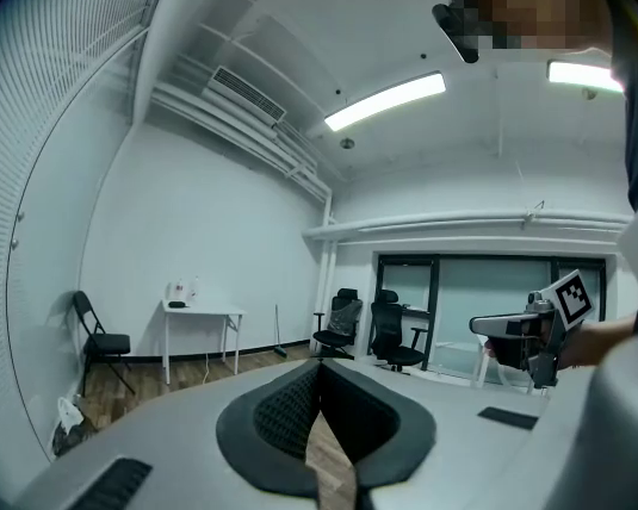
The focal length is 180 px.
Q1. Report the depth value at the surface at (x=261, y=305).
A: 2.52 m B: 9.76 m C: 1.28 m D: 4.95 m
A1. A

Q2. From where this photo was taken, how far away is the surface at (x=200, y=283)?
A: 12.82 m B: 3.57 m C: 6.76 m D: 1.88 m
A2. D

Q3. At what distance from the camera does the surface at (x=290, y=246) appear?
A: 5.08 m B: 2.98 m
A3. B

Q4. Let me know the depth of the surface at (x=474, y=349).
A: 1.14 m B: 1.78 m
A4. B

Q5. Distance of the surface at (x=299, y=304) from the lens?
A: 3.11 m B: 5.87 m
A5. A

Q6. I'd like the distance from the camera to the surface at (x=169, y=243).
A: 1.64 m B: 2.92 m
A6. A

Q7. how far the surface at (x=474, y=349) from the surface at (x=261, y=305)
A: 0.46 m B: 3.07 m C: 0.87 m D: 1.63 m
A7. B

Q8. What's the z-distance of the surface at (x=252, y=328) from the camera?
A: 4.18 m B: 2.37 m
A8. B

